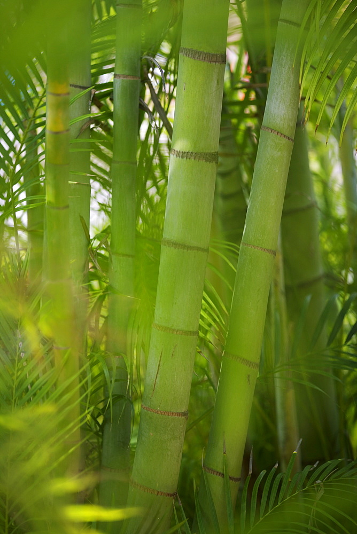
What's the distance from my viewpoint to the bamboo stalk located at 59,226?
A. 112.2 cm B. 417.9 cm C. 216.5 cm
A

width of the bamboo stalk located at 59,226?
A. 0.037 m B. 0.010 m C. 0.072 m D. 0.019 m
A

